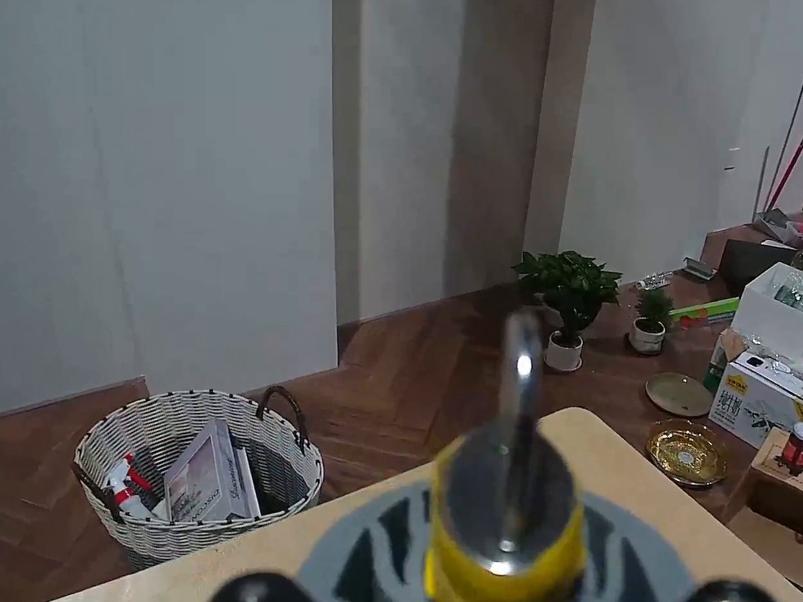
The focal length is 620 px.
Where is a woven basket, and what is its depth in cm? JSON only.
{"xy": [164, 423], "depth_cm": 110.4}
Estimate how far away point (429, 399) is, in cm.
167.8
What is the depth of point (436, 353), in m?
1.86
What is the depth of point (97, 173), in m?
1.34
